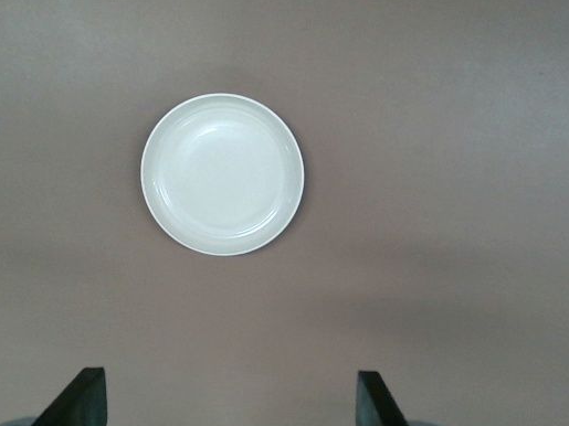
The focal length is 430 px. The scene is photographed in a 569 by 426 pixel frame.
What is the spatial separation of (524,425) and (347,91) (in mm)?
549

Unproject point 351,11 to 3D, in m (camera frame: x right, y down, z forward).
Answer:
(0.079, -0.238, 0.513)

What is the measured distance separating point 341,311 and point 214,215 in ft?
0.714

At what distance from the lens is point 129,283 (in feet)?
1.869

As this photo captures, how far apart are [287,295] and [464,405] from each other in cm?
31.1

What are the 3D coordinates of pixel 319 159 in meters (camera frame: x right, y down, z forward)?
(0.044, -0.067, 0.546)

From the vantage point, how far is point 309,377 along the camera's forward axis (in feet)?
1.991

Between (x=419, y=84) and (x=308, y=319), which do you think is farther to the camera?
(x=308, y=319)

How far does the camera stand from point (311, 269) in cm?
57.5

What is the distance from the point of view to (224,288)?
0.576 metres

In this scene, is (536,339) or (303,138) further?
(536,339)

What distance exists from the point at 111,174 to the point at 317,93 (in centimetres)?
28.1

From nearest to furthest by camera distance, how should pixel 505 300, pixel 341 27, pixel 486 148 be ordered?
1. pixel 341 27
2. pixel 486 148
3. pixel 505 300

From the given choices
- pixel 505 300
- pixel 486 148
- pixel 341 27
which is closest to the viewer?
pixel 341 27

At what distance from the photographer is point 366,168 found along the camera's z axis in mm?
550

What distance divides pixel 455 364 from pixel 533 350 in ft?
0.359

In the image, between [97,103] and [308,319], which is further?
[308,319]

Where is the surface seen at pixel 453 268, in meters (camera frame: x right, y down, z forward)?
(0.226, 0.075, 0.582)

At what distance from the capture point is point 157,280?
0.570 meters

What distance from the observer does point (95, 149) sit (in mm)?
533

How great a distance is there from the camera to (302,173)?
52.5 cm

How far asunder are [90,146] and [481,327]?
57.8 cm

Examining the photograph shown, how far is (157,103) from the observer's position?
0.524m
